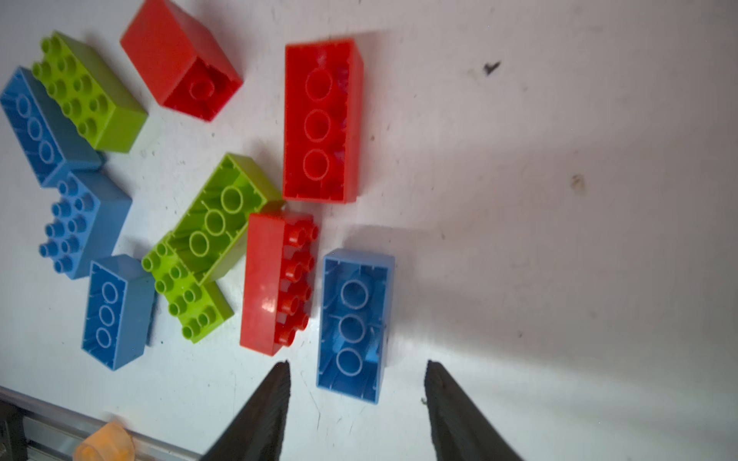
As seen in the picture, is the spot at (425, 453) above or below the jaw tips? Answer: The spot at (425, 453) appears below the jaw tips in the picture.
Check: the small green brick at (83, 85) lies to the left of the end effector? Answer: Yes
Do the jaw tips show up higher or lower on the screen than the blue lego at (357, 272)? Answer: In the picture, the jaw tips appear lower than the blue lego at (357, 272).
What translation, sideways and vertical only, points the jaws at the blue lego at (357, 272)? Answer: For a straight-on approach to the blue lego at (357, 272), shift the end effector 0.1 inches to the right and 0.6 inches up.
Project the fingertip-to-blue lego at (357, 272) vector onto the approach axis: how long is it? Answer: The forward offset of the blue lego at (357, 272) from the gripper's fingertips along the tool axis is 1.6 inches.
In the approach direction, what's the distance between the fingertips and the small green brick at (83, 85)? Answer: Looking down the gripper's axis, the fingertips are behind the small green brick at (83, 85) by 4.3 inches.
